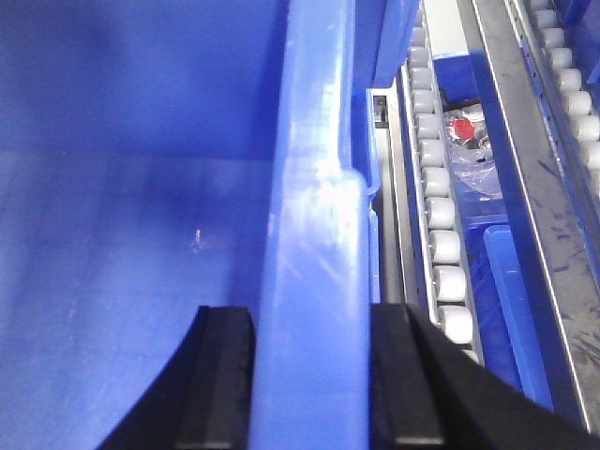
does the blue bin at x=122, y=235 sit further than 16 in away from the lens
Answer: no
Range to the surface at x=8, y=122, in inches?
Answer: 11
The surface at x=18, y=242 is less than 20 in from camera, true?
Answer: yes
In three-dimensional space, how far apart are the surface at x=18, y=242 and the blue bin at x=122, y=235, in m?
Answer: 0.06
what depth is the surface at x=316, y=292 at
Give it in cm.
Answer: 9
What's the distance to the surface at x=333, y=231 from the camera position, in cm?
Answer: 10
